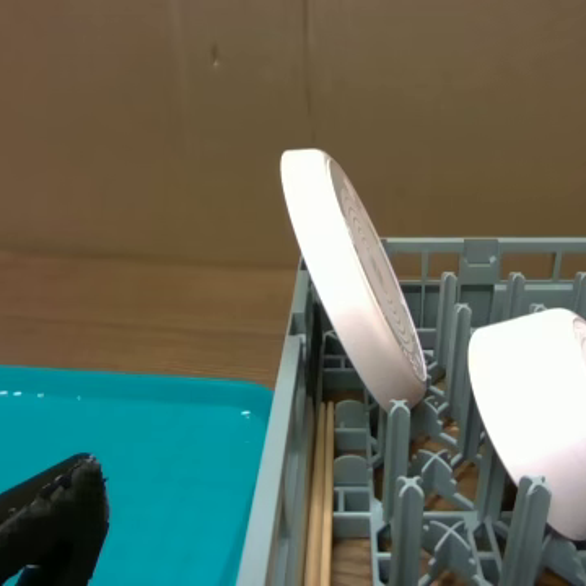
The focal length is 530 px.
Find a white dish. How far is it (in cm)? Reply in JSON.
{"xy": [339, 243], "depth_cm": 26.1}
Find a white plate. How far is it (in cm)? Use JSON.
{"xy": [567, 422], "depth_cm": 23.0}
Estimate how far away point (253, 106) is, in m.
0.576
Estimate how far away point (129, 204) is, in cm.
64.7
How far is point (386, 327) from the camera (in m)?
0.268
